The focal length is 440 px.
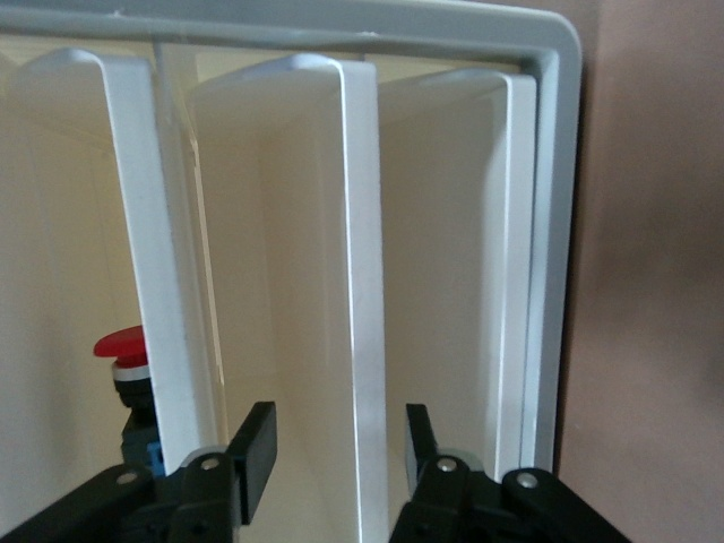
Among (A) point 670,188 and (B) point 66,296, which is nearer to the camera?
(A) point 670,188

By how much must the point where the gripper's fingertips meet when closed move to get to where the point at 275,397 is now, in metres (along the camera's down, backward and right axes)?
(0.059, -0.275, -0.080)

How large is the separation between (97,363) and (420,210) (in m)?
0.204

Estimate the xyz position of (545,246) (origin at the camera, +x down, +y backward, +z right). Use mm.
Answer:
(-12, -173, 71)

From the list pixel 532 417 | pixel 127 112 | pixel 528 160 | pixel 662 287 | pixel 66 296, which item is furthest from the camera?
pixel 66 296

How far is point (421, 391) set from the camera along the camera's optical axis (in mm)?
263

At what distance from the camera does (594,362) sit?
17.1 cm

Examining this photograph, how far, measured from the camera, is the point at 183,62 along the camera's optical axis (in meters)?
0.137

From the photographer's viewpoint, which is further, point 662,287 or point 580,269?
point 580,269

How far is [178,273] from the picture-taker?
0.131 meters

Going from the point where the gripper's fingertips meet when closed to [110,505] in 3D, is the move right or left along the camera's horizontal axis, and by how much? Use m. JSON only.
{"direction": "left", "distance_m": 0.048}

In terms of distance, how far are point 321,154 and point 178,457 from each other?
120 mm

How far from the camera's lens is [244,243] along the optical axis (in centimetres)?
44.4

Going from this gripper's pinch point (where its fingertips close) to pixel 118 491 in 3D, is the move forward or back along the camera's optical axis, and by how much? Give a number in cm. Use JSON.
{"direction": "back", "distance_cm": 6.1}

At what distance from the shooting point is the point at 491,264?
187mm

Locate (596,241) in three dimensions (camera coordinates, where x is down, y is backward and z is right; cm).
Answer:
(-1.3, -16.6, 8.8)

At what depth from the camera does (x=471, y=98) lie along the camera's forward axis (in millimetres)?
184

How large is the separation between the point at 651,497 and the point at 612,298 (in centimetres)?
7.0

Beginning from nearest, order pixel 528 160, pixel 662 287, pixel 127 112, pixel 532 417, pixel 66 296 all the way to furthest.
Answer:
pixel 127 112 < pixel 662 287 < pixel 528 160 < pixel 532 417 < pixel 66 296

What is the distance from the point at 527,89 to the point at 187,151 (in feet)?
0.406

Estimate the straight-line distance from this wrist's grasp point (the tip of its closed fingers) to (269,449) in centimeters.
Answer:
2.5

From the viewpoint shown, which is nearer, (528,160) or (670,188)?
(670,188)

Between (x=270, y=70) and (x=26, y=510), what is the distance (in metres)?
0.209

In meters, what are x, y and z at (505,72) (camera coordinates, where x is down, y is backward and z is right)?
(-0.073, -0.157, 0.050)

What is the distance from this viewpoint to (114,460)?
25.3cm

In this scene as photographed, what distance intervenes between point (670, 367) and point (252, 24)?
16.5cm

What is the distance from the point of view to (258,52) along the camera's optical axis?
13.3 centimetres
